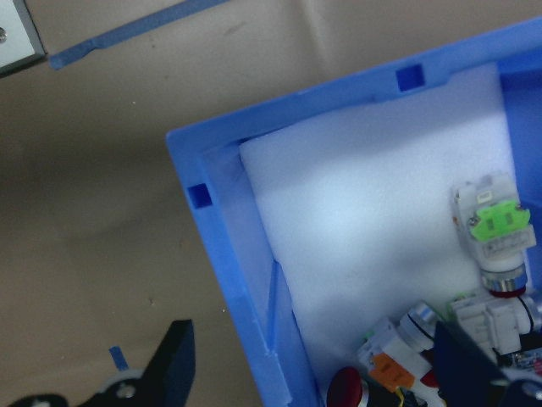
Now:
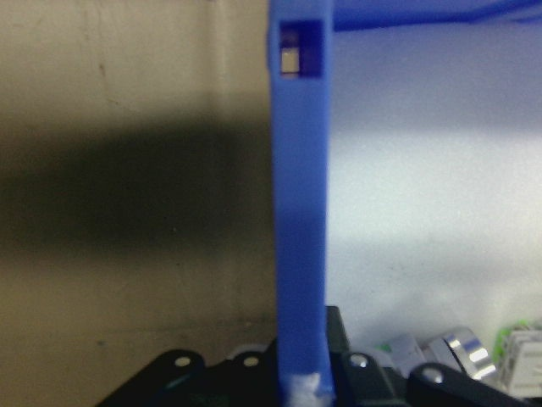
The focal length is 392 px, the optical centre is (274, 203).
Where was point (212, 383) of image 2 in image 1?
on the gripper
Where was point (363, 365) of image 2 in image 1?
on the gripper
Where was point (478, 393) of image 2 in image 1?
on the gripper
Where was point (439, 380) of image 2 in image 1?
on the gripper
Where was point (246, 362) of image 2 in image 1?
on the gripper
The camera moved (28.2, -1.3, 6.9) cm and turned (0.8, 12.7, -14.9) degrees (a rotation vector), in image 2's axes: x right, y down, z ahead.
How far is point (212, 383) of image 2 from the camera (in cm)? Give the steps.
Same point in image 1: it moves with the camera, so can't triangulate
Estimated depth ≈ 10.2 cm
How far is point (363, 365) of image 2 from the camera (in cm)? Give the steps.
Same point in image 1: it moves with the camera, so can't triangulate
Estimated depth ≈ 10.9 cm
